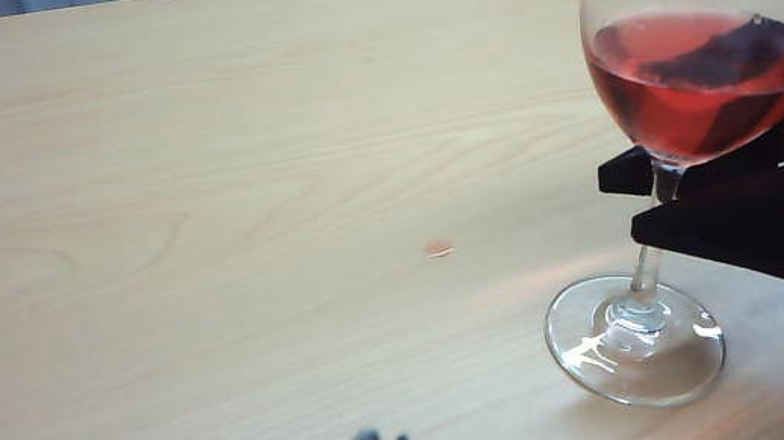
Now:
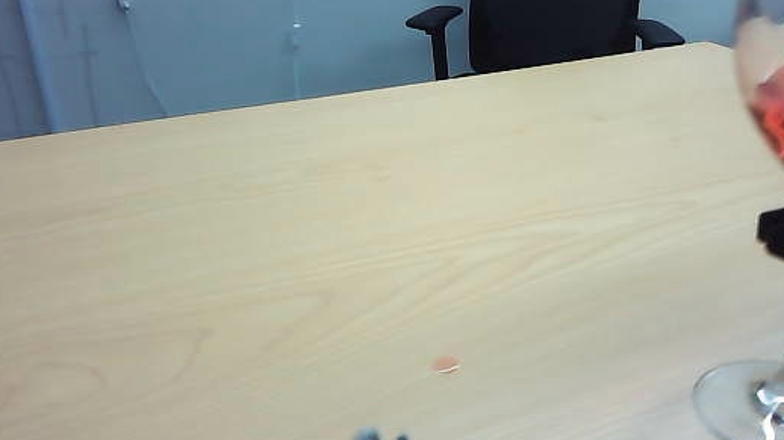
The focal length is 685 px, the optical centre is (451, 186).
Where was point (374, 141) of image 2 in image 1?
[362, 20]
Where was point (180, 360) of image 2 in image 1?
[158, 244]
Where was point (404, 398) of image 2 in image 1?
[396, 282]
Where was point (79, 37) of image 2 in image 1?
out of view
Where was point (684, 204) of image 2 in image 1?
hidden
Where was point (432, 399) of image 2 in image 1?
[424, 283]
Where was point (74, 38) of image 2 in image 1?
out of view
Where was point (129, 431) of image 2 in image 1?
[104, 316]
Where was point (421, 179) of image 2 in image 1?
[413, 60]
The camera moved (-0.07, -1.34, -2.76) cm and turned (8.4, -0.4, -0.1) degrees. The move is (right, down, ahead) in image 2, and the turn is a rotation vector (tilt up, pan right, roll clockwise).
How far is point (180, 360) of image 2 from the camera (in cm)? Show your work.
Match in image 1: (158, 244)
Lens distortion: small
Corrected for the turn = (158, 244) rotated by (-8.4, 0.4, 0.1) degrees = (157, 346)
Shift in x = 157 − 180 = -23 px
Pixels from centre = 157 − 451 = -294 px
Depth = (focal length × move right − pixels from centre × move ahead) ÷ shift = (685 × (-0.07) − (-294) × (-2.76)) ÷ (-23) = (-47.95 − 811.44) ÷ (-23) = -859.39 ÷ (-23) = 37.4 cm
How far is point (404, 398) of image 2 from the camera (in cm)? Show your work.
Match in image 1: (396, 282)
Lens distortion: small
Corrected for the turn = (396, 282) rotated by (-8.4, 0.4, 0.1) degrees = (399, 387)
Shift in y = 387 − 398 = -11 px
Pixels from centre = 387 − 186 = 201 px
Depth = (focal length × move down − pixels from centre × move ahead) ÷ shift = (685 × (-1.34) − 201 × (-2.76)) ÷ (-11) = (-917.9 − (-554.76)) ÷ (-11) = -363.14 ÷ (-11) = 33.0 cm
